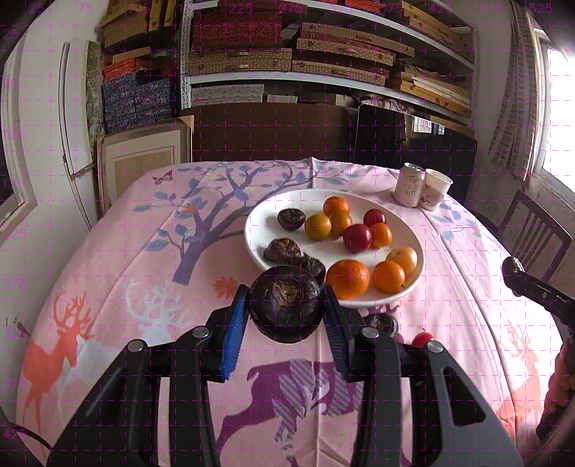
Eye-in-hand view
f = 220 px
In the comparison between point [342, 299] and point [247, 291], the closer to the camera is point [247, 291].
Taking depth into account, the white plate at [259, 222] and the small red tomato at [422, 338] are 26 centimetres apart.
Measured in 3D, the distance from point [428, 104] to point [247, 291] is 151 centimetres.
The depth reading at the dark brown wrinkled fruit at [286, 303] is 10 centimetres.
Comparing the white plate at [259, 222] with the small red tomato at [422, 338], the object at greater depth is the white plate.
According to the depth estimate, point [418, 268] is 24 centimetres from the camera.
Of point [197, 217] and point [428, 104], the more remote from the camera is point [428, 104].
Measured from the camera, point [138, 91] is 87 centimetres away.
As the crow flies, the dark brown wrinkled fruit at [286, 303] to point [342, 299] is 13 centimetres.
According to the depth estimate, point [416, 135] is 100 centimetres from the camera.
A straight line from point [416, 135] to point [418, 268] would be 114 centimetres long.
